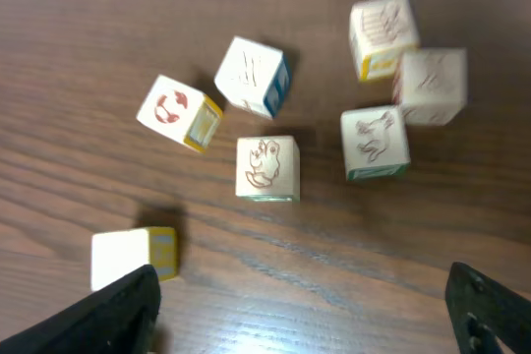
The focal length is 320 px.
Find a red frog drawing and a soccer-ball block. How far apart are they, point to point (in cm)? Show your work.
Red frog drawing: at (262, 176), depth ≈ 16.2 cm
Soccer-ball block: at (253, 78), depth ≈ 17.2 cm
Gap across the image ≈ 5.3 cm
Depth gap = 17.2 − 16.2 = 1.0 cm
Straight-line distance = √(gap across the image² + depth gap²) = √(5.3² + 1.0²) = 5.4 cm
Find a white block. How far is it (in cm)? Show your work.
Location: (373, 127)
Edge pixels: (343, 146), (405, 138)
Span in the image = √((405 − 343)² + (146 − 138)²) = 63 px
Physical span ≈ 3.0 cm
Depth = focal length × physical span ÷ span in the image = 320 × 3.0 ÷ 63 = 15.2 cm
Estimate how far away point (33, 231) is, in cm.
20.9
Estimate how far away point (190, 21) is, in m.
0.220
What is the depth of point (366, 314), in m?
0.172
